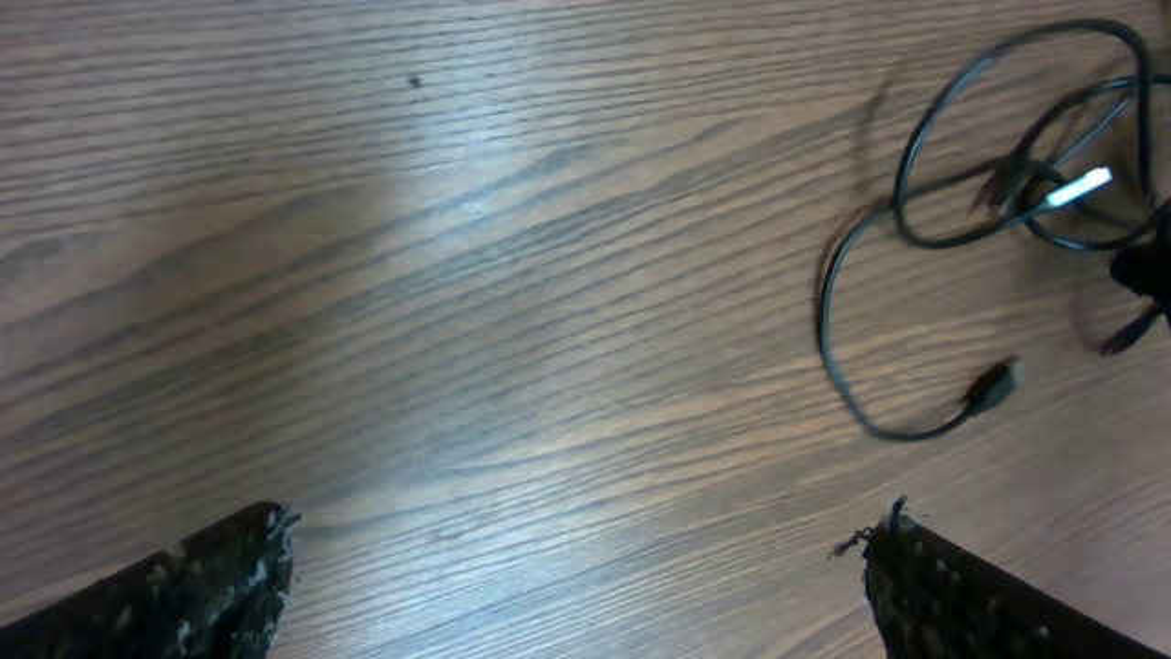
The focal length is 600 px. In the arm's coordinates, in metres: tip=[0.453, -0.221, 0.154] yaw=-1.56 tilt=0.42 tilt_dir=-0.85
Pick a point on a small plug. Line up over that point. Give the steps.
Small plug: pixel (994, 385)
Where the gripper would land: (459, 341)
Offset right in the picture ≈ 0.303 m
Offset up in the picture ≈ -0.040 m
Picture right, in the arm's axes = (cos(yaw), sin(yaw)) = (cos(-1.56), sin(-1.56)) = (0.011, -1.000)
Picture up, in the arm's axes = (-sin(yaw), cos(yaw)) = (1.000, 0.011)
Move = offset right × picture right + offset up × picture up = 0.303 × (0.011, -1.000) + (-0.040) × (1.000, 0.011) = (-0.037, -0.303) m
New position = tip + move = (0.453, -0.221) + (-0.037, -0.303) = (0.416, -0.524) m
Length of the move = √((-0.037)² + (-0.303)²) = 0.305 m
Lined up before moving (within 0.02 m)? 0.305 ≥ 0.02, so no
